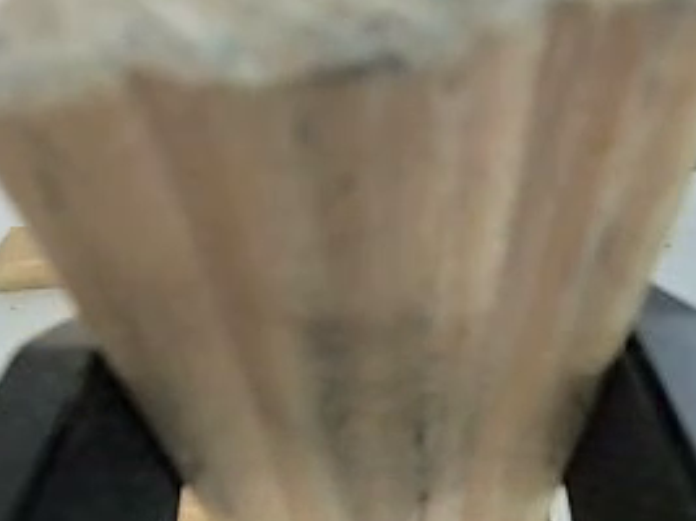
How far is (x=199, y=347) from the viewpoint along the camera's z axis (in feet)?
0.214

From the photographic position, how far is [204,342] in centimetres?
6.5

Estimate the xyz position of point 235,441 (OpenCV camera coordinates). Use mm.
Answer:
(-11, 17, 74)

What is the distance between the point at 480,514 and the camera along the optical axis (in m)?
0.082

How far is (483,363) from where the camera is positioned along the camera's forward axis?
0.220 ft

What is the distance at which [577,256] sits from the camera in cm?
6.2

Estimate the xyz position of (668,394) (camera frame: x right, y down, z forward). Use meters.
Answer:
(0.025, 0.011, 0.063)

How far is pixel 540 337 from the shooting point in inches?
2.62

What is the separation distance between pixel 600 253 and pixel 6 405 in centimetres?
5.0

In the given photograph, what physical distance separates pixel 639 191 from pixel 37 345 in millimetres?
53

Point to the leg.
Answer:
(363, 201)

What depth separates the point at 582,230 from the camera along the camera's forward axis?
2.40 inches

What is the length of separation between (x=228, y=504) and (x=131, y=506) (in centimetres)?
1.2

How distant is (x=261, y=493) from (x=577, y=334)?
35mm

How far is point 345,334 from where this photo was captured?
0.064m
